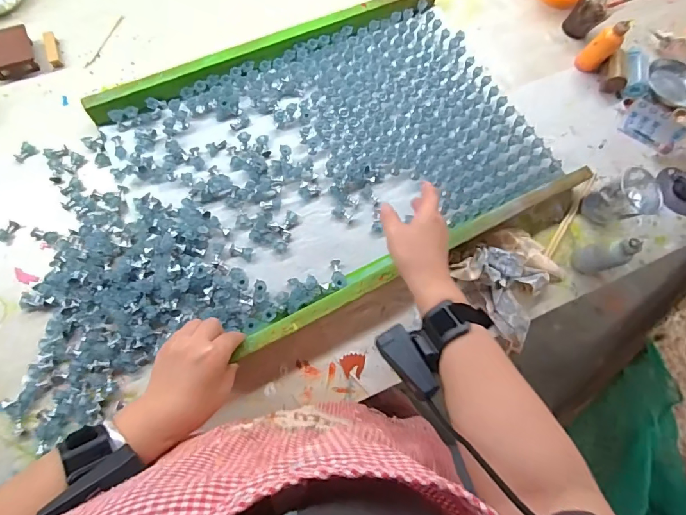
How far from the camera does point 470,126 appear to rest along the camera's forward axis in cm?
64.1

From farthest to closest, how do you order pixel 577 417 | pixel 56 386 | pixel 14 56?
pixel 577 417, pixel 14 56, pixel 56 386

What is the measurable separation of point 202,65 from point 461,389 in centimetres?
53.1

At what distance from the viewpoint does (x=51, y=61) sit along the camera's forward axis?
0.541m

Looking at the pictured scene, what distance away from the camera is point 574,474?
33.4 cm

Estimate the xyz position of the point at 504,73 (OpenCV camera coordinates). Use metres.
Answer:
(0.274, -0.319, 0.710)

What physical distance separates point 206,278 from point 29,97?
1.286 ft

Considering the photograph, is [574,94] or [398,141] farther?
[574,94]

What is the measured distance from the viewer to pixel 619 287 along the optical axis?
5.579ft

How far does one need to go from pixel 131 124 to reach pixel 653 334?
184.5 cm

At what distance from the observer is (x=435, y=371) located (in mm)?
401

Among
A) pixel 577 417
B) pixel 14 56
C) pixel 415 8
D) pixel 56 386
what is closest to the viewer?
pixel 56 386

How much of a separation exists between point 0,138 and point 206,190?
0.298m

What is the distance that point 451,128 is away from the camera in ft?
2.080

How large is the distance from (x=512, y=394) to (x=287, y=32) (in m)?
0.561

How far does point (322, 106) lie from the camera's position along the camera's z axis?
591 mm

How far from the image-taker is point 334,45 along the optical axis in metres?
0.621

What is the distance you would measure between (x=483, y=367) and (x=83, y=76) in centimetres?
65.6

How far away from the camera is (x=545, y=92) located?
0.714 meters

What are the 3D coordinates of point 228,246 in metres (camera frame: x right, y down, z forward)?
(-0.150, -0.015, 0.514)

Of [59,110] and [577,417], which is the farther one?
[577,417]

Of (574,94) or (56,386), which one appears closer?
(56,386)

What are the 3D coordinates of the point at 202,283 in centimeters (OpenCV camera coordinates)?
(-17.6, 3.1, 49.3)
